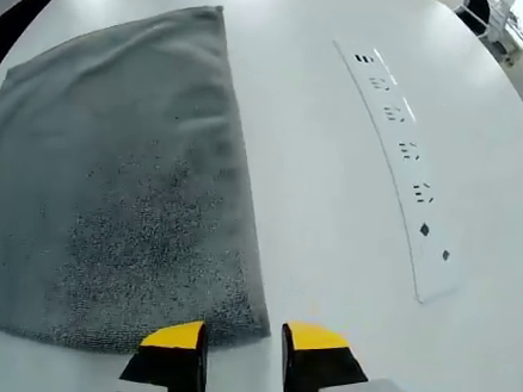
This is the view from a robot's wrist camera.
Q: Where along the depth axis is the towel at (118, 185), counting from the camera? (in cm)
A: approx. 16.2 cm
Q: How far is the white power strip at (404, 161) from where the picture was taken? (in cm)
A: approx. 20.1 cm
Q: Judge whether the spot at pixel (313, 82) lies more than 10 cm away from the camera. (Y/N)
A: Y
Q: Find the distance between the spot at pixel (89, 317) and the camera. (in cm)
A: approx. 12.8 cm
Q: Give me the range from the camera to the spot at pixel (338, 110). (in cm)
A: approx. 21.2 cm
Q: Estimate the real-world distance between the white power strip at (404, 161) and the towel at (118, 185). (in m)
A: approx. 0.237 m
